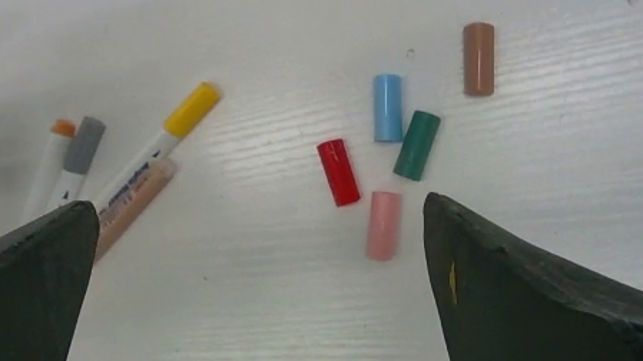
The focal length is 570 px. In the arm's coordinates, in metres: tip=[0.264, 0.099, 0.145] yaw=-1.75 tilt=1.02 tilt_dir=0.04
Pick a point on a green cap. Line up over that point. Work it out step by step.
Green cap: pixel (423, 128)
Spot straight below the gripper: (352, 206)
Gap right in the picture ≈ 0.033 m
Gap up in the picture ≈ 0.035 m
Picture right, in the arm's axes = (cos(yaw), sin(yaw)) = (cos(-1.75), sin(-1.75)) = (-0.178, -0.984)
Picture up, in the arm's axes = (-sin(yaw), cos(yaw)) = (0.984, -0.178)
Move = gap right × picture right + gap up × picture up = 0.033 × (-0.178, -0.984) + 0.035 × (0.984, -0.178) = (0.029, -0.039) m
Goal = tip + move = (0.264, 0.099) + (0.029, -0.039) = (0.293, 0.060) m
Distance to move = √(0.029² + (-0.039)²) = 0.049 m
Lined up already (within 0.02 m)? 0.049 ≥ 0.02, so no
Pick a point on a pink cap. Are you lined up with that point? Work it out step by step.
Pink cap: pixel (384, 202)
Spot straight below the gripper: (352, 206)
Gap right in the picture ≈ 0.015 m
Gap up in the picture ≈ 0.002 m
Picture right, in the arm's axes = (cos(yaw), sin(yaw)) = (cos(-1.75), sin(-1.75)) = (-0.178, -0.984)
Picture up, in the arm's axes = (-sin(yaw), cos(yaw)) = (0.984, -0.178)
Move = gap right × picture right + gap up × picture up = 0.015 × (-0.178, -0.984) + 0.002 × (0.984, -0.178) = (-0.001, -0.015) m
Goal = tip + move = (0.264, 0.099) + (-0.001, -0.015) = (0.263, 0.084) m
Distance to move = √((-0.001)² + (-0.015)²) = 0.015 m
Lined up (within 0.02 m)? 0.015 < 0.02, so yes
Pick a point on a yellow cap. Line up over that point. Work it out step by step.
Yellow cap: pixel (199, 102)
Spot straight below the gripper: (352, 206)
Gap right in the picture ≈ -0.074 m
Gap up in the picture ≈ 0.052 m
Picture right, in the arm's axes = (cos(yaw), sin(yaw)) = (cos(-1.75), sin(-1.75)) = (-0.178, -0.984)
Picture up, in the arm's axes = (-sin(yaw), cos(yaw)) = (0.984, -0.178)
Move = gap right × picture right + gap up × picture up = -0.074 × (-0.178, -0.984) + 0.052 × (0.984, -0.178) = (0.064, 0.064) m
Goal = tip + move = (0.264, 0.099) + (0.064, 0.064) = (0.328, 0.163) m
Distance to move = √(0.064² + 0.064²) = 0.091 m
Lined up already (within 0.02 m)? 0.091 ≥ 0.02, so no
